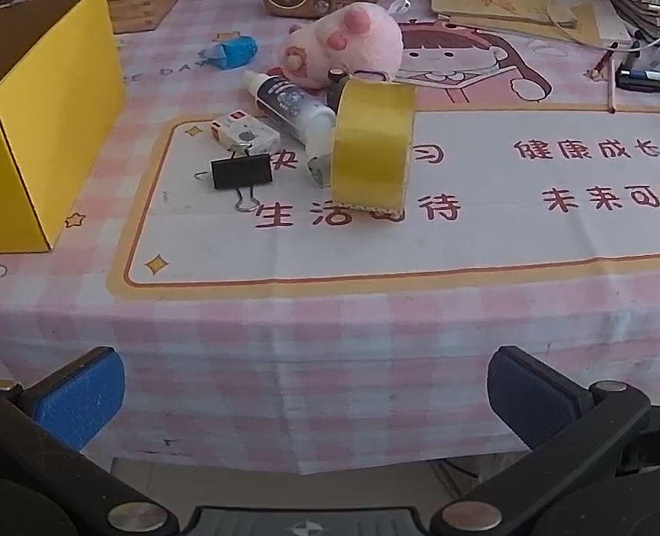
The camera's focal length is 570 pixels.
which nearer the surface at (4, 177) or the surface at (464, 59): surface at (4, 177)
greater camera distance (the surface at (208, 429), the surface at (33, 342)): surface at (208, 429)
nearer to lens (the surface at (40, 25) / the surface at (424, 218)): surface at (424, 218)
camera range to the surface at (447, 333) (mm): 314
